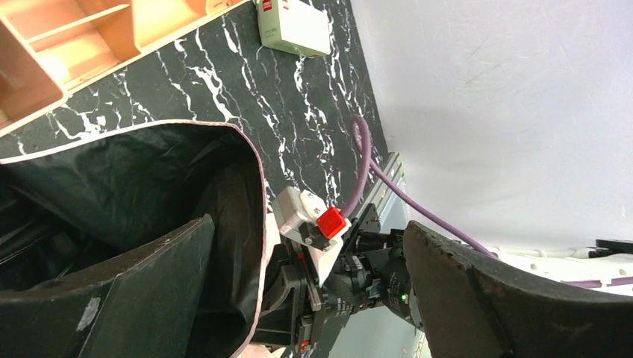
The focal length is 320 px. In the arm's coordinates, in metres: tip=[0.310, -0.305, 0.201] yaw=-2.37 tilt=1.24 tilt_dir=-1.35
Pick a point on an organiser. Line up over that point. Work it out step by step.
Organiser: at (56, 61)
Spot straight below the gripper: (111, 213)
Error right in the picture ≈ -0.044 m
Error up in the picture ≈ 0.103 m
Picture right, in the arm's axes = (cos(yaw), sin(yaw)) = (cos(-2.37), sin(-2.37)) = (-0.717, -0.697)
Picture up, in the arm's axes = (-sin(yaw), cos(yaw)) = (0.697, -0.717)
Move = error right * picture right + error up * picture up = -0.044 * (-0.717, -0.697) + 0.103 * (0.697, -0.717) = (0.103, -0.043) m
Goal = tip + move = (0.310, -0.305) + (0.103, -0.043) = (0.413, -0.348) m
Distance to move = sqrt(0.103^2 + (-0.043)^2) = 0.112 m
Lined up before moving (within 0.02 m)? 0.112 >= 0.02, so no
